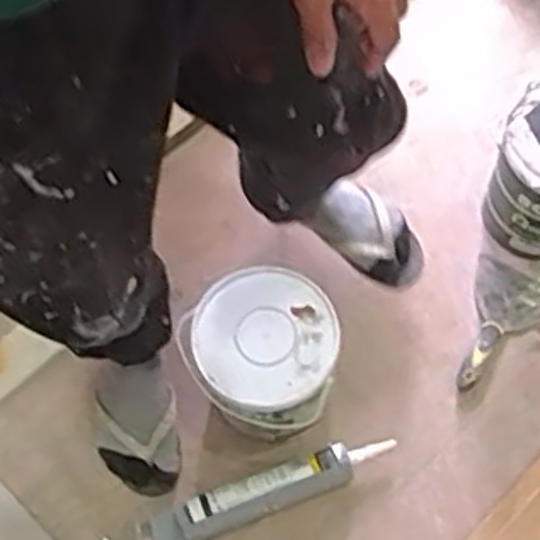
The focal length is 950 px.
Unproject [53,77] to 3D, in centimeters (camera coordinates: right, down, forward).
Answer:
(-13.3, -11.8, 63.9)

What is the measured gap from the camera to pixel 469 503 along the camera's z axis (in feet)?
4.010

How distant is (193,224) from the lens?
1.393 metres

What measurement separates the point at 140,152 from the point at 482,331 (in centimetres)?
72.1

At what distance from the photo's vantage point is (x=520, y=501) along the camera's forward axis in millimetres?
1217

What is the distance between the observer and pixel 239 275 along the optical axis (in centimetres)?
115.2

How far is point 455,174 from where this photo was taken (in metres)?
1.445

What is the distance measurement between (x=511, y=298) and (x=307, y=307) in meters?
0.364

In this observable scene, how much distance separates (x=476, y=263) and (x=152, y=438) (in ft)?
1.714

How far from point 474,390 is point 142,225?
0.623 metres

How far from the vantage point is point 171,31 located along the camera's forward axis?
65.3cm

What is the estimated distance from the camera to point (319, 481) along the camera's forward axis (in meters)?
1.214

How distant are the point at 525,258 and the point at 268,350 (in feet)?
1.505

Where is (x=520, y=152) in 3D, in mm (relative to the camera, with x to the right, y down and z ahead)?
(314, -148, 1186)

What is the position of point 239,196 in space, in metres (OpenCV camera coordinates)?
(-0.041, -0.102, 1.389)

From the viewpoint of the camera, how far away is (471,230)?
140.0 centimetres

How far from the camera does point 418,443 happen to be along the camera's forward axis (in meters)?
1.254
